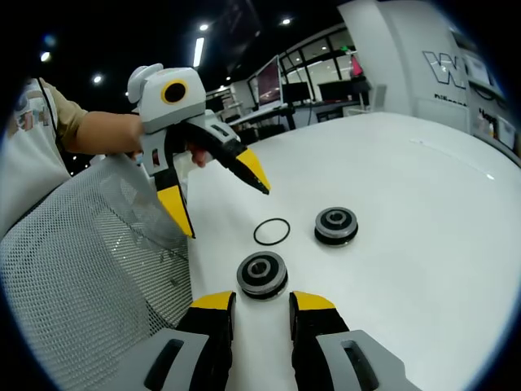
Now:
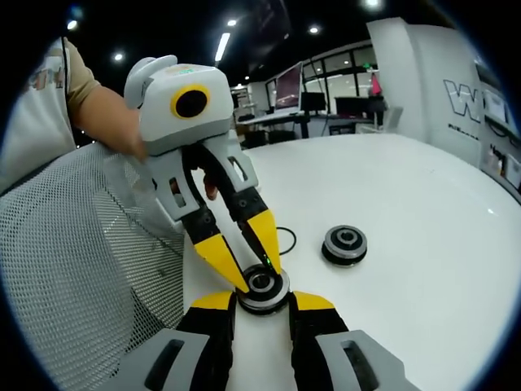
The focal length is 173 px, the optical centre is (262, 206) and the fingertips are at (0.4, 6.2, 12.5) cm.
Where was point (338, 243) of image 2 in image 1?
[328, 224]
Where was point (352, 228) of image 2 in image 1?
[340, 209]
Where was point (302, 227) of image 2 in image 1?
[294, 214]
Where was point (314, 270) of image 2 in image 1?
[308, 254]
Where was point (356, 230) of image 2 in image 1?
[344, 209]
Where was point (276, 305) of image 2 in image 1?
[274, 287]
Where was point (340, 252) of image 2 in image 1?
[331, 233]
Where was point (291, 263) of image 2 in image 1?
[286, 250]
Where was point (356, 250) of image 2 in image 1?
[347, 228]
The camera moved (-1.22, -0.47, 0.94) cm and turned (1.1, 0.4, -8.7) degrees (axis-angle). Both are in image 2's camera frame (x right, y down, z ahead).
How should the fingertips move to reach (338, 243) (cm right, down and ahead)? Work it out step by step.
Match in image 1: (328, 224)
Lens distortion: too large to triangulate
Depth ~ 14.4 cm
Right of the camera ~ 6.8 cm
Down from the camera ~ 3.3 cm
Offset = (right, down, depth) - fingertips = (6.8, 3.3, 14.4) - (0.4, 6.2, 12.5) = (6.4, -2.9, 1.9) cm
Would the fingertips close on that exact spot? no
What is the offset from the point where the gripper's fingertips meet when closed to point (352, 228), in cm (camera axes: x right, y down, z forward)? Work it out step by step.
Match in image 1: (340, 209)
Lens distortion: too large to triangulate
Depth ~ 15.6 cm
Right of the camera ~ 8.9 cm
Down from the camera ~ 2.2 cm
Offset = (right, down, depth) - fingertips = (8.9, 2.2, 15.6) - (0.4, 6.2, 12.5) = (8.5, -4.0, 3.1) cm
Would the fingertips close on that exact spot? no
